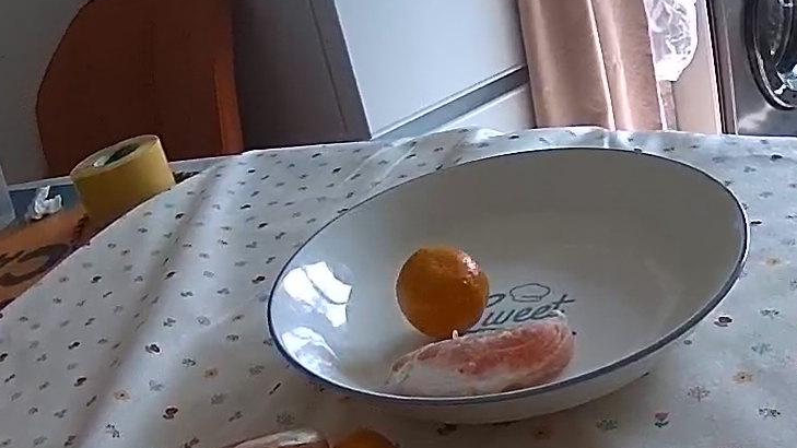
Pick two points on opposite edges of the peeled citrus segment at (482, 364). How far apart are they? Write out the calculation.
Physical span ~ 7.2 cm
Edge pixels: (390, 385), (574, 344)
Apparent span = sqrt((574 - 390)**2 + (385 - 344)**2) = 189 px
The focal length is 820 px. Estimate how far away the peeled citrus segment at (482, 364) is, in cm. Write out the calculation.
Distance = focal length * physical span / apparent span = 820 * 7.2 / 189 = 31.2 cm
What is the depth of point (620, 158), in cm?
40.5
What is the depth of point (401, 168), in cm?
56.3
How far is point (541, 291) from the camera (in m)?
0.376
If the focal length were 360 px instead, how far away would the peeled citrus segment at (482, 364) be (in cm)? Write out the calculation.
Distance = focal length * physical span / apparent span = 360 * 7.2 / 189 = 13.7 cm
